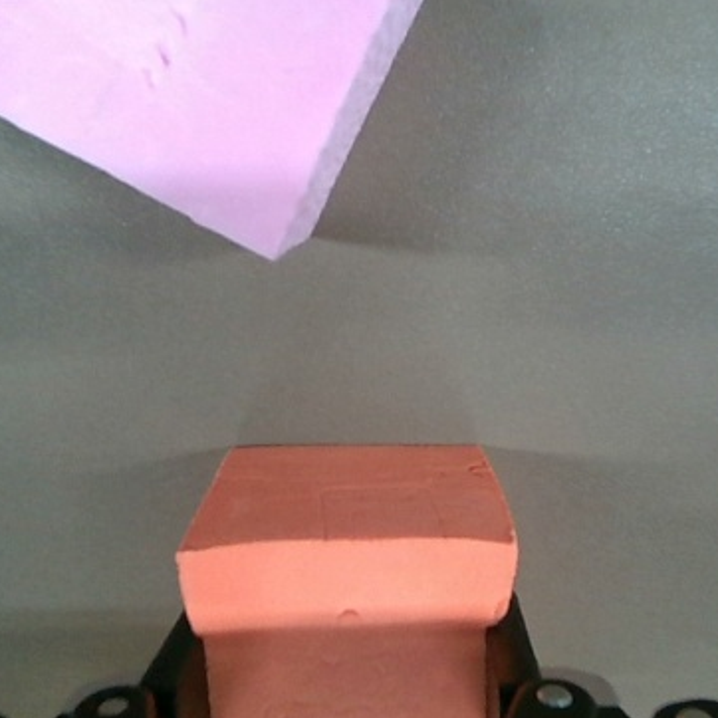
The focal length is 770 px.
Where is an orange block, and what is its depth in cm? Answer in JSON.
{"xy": [348, 572], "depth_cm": 13.8}
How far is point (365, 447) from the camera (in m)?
0.190
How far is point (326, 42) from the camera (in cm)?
11.5
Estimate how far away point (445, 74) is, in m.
0.175
